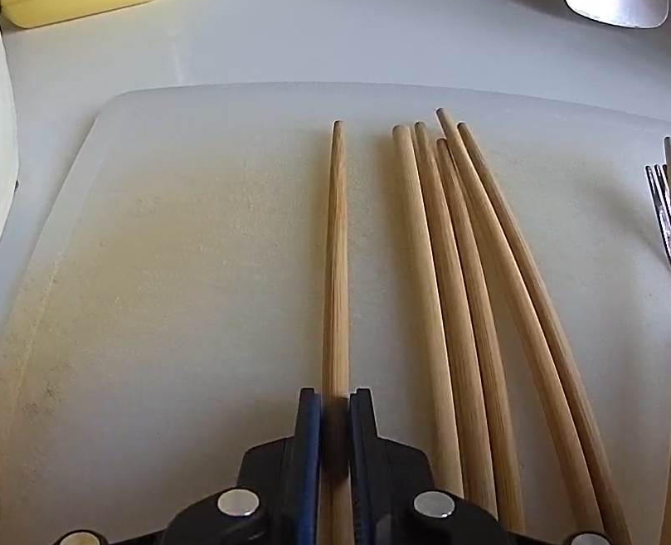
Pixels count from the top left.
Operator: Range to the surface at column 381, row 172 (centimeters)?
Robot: About 18.2 centimetres
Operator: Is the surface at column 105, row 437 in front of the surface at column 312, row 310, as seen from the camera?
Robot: Yep
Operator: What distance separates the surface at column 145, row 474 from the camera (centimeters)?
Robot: About 11.7 centimetres
